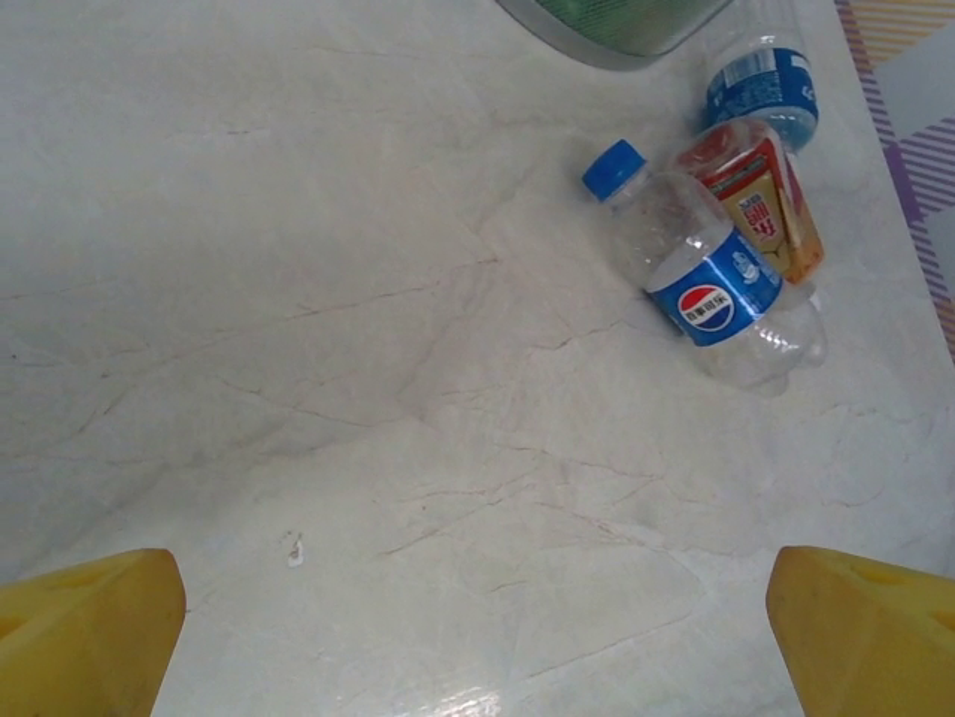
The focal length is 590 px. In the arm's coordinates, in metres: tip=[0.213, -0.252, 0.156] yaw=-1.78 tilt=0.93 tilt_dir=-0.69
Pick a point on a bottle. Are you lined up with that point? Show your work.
Bottle: at (754, 327)
Spot straight below the gripper: (265, 572)
Error right in the picture ≈ 0.225 m
Error up in the picture ≈ 0.117 m
Picture right, in the arm's axes = (cos(yaw), sin(yaw)) = (cos(-1.78), sin(-1.78)) = (-0.208, -0.978)
Picture up, in the arm's axes = (-sin(yaw), cos(yaw)) = (0.978, -0.208)
Move = error right × picture right + error up × picture up = 0.225 × (-0.208, -0.978) + 0.117 × (0.978, -0.208) = (0.068, -0.244) m
Target = tip + move = (0.213, -0.252) + (0.068, -0.244) = (0.281, -0.496) m
Distance to move = √(0.068² + (-0.244)²) = 0.253 m
Lined up (within 0.02 m)? 0.253 ≥ 0.02, so no
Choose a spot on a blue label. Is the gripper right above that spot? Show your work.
Blue label: at (734, 287)
Spot straight below the gripper: (265, 572)
Error right in the picture ≈ 0.199 m
Error up in the picture ≈ 0.131 m
Picture right, in the arm's axes = (cos(yaw), sin(yaw)) = (cos(-1.78), sin(-1.78)) = (-0.208, -0.978)
Picture up, in the arm's axes = (-sin(yaw), cos(yaw)) = (0.978, -0.208)
Move = error right × picture right + error up × picture up = 0.199 × (-0.208, -0.978) + 0.131 × (0.978, -0.208) = (0.087, -0.222) m
Target = tip + move = (0.213, -0.252) + (0.087, -0.222) = (0.300, -0.474) m
Distance to move = √(0.087² + (-0.222)²) = 0.238 m
Lined up (within 0.02 m)? 0.238 ≥ 0.02, so no
